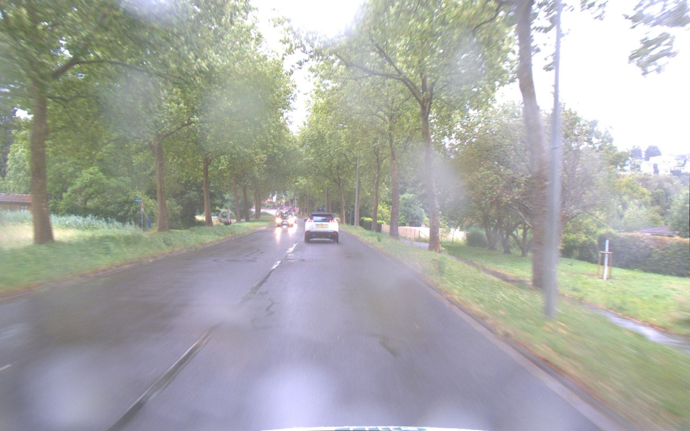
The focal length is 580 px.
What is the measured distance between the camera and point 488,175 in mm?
35125

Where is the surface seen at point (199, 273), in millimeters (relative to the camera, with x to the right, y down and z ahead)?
(-3834, 1475, 14722)

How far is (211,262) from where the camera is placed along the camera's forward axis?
1743 centimetres

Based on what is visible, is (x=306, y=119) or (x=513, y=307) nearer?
(x=513, y=307)

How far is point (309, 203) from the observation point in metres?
29.1

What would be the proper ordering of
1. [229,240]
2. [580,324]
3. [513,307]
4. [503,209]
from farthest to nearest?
[503,209] → [229,240] → [513,307] → [580,324]

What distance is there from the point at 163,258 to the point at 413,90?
46.5 ft

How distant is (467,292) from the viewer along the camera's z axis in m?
10.7

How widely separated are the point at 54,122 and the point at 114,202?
36812mm

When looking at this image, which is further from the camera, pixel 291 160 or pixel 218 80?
pixel 291 160

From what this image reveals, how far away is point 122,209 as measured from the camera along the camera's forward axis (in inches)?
2262

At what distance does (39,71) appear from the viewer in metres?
16.4

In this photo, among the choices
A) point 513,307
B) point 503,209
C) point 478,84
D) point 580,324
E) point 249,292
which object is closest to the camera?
point 580,324

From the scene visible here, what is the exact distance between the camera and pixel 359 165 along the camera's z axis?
62421mm

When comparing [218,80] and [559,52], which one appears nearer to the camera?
[559,52]

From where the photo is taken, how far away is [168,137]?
33.5 meters

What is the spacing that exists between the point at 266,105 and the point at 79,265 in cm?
2204

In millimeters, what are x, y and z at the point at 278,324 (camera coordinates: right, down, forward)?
(-1004, 1485, 8036)

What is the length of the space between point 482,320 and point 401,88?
1992 cm

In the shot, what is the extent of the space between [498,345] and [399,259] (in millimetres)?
12595

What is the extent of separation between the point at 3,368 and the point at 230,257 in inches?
536

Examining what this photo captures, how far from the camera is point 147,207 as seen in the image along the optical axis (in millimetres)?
59993

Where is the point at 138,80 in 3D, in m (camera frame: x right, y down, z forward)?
(-9.17, -5.41, 25.09)
